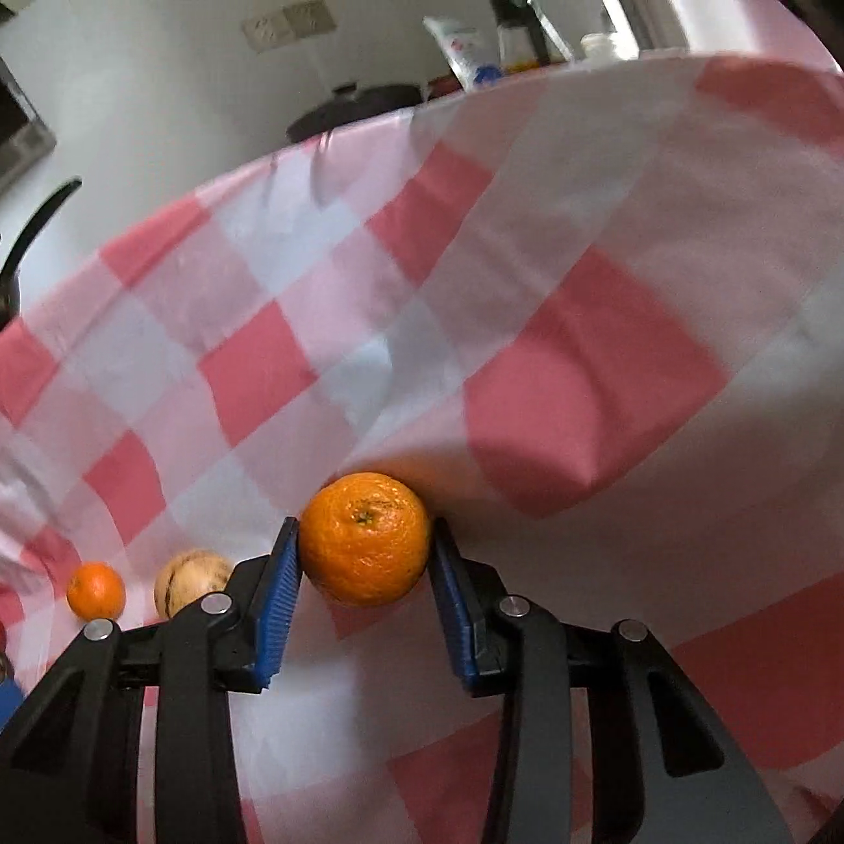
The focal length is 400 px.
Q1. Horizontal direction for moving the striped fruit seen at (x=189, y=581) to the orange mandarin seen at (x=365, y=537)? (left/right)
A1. right

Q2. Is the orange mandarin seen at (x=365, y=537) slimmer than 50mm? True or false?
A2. true

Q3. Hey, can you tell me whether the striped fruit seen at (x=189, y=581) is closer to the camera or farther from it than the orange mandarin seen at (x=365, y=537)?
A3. farther

